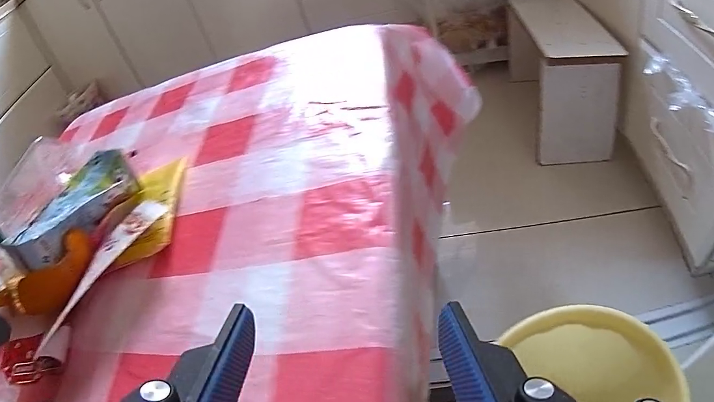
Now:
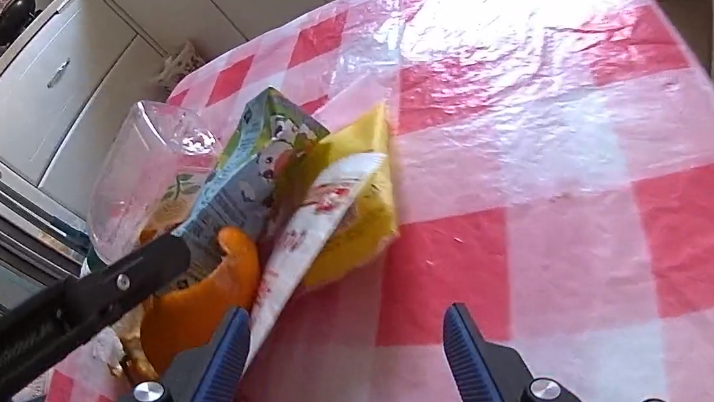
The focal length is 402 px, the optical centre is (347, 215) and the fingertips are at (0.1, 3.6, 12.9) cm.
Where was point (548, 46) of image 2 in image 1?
[300, 113]
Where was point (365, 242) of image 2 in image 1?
[150, 244]
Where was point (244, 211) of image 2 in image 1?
[86, 224]
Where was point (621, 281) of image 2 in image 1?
[274, 242]
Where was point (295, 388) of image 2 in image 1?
[99, 311]
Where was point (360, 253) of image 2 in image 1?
[147, 250]
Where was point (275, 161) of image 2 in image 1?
[112, 198]
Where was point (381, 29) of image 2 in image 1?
[210, 98]
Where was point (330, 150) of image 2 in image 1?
[143, 196]
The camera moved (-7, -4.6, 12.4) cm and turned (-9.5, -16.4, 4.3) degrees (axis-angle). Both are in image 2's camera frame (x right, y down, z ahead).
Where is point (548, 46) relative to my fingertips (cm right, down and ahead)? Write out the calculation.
In image 1: (300, 113)
Lens distortion: too large to triangulate
Estimated depth: about 18.6 cm
Right of the camera: about 11.0 cm
Down from the camera: about -9.2 cm
Offset = (right, down, depth) - fingertips = (11.0, -9.2, 18.6) - (0.1, 3.6, 12.9) = (10.9, -12.8, 5.7) cm
If I closed now, would that point be between the fingertips? no
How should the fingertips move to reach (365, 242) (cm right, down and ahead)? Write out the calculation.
In image 1: (150, 244)
Lens distortion: too large to triangulate
Estimated depth: about 16.5 cm
Right of the camera = (x - centre x) * depth / focal length = (365 - 347) * 16.5 / 402 = 0.7 cm
Down from the camera = (y - centre y) * depth / focal length = (242 - 215) * 16.5 / 402 = 1.1 cm
Offset = (right, down, depth) - fingertips = (0.7, 1.1, 16.5) - (0.1, 3.6, 12.9) = (0.6, -2.5, 3.6) cm
If I closed now, would that point be between the fingertips? no
